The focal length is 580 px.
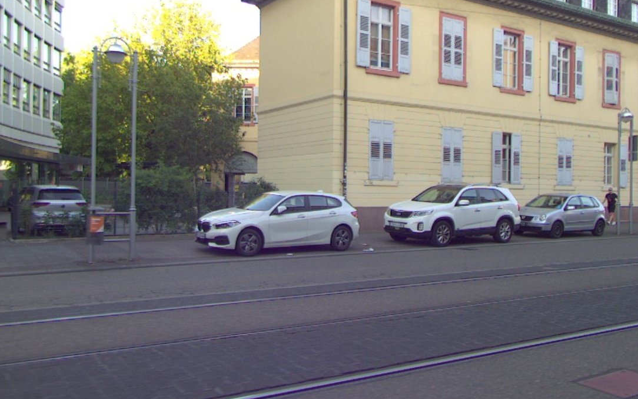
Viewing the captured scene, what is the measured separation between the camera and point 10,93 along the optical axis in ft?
109

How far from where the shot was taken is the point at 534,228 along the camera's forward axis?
21.6 meters

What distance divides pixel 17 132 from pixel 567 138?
3111cm

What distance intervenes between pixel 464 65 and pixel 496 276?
15.1 m

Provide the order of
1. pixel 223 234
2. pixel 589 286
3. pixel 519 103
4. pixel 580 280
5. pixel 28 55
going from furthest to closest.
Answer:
pixel 28 55 > pixel 519 103 > pixel 223 234 > pixel 580 280 > pixel 589 286

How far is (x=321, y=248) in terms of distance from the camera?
1449 centimetres

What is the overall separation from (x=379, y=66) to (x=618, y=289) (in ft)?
44.3

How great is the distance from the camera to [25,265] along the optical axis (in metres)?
10.6

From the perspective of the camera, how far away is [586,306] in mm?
7194

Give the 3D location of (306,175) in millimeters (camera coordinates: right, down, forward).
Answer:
(-483, -822, 20673)

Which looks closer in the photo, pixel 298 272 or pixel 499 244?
pixel 298 272

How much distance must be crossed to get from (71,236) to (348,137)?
954cm

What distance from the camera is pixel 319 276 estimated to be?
9.98m

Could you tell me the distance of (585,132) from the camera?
2776 cm

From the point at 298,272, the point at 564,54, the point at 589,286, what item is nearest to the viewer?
the point at 589,286

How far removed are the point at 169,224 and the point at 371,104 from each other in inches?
325

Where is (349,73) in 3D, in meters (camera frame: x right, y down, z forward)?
(1.02, -4.16, 19.93)

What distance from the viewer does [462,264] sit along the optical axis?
11.9 meters

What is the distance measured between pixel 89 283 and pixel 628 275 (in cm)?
871

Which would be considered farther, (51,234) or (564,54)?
(564,54)

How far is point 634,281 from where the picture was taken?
9189 millimetres

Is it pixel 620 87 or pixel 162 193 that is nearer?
pixel 162 193

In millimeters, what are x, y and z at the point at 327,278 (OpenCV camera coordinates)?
(129, 1277, 9871)
